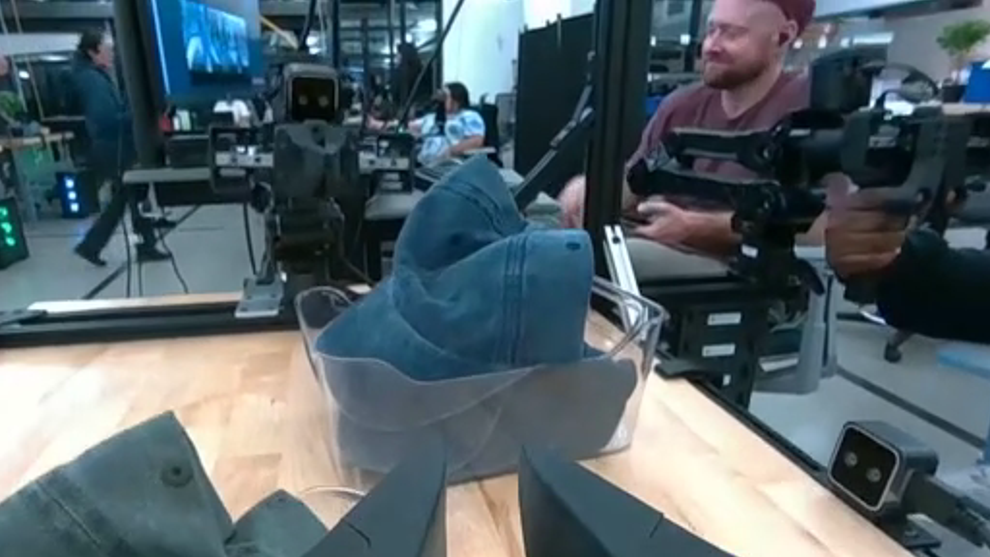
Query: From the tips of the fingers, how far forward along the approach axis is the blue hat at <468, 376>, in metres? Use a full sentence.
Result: The fingertips would draw even with the blue hat at <468, 376> after a forward move of 0.300 m.
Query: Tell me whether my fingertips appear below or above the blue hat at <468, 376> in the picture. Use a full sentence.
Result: The fingertips appear below the blue hat at <468, 376> in the picture.
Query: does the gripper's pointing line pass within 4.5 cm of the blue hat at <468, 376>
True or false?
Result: False.
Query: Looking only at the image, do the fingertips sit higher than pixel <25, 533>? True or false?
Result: True.
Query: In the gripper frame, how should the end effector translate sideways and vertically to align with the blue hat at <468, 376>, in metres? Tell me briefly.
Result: It's 0.026 m right and 0.107 m down.
